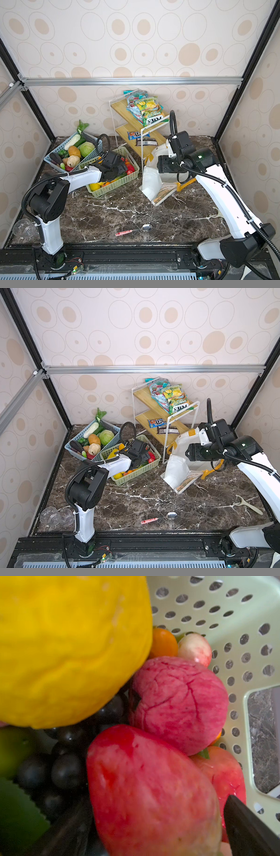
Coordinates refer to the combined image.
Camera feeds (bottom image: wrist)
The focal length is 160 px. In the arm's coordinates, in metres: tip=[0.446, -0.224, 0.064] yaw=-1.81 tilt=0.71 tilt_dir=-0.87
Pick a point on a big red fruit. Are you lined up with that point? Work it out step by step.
Big red fruit: pixel (148, 789)
Spot straight below the gripper: (155, 806)
Gap right in the picture ≈ -0.019 m
Gap up in the picture ≈ 0.021 m
Picture right, in the arm's axes = (cos(yaw), sin(yaw)) = (cos(-1.81), sin(-1.81)) = (-0.237, -0.972)
Picture up, in the arm's axes = (-sin(yaw), cos(yaw)) = (0.972, -0.237)
Move = gap right × picture right + gap up × picture up = -0.019 × (-0.237, -0.972) + 0.021 × (0.972, -0.237) = (0.025, 0.013) m
New position = tip + move = (0.446, -0.224) + (0.025, 0.013) = (0.471, -0.211) m
Length of the move = √(0.025² + 0.013²) = 0.028 m
Lined up (within 0.02 m)? 0.028 ≥ 0.02, so no
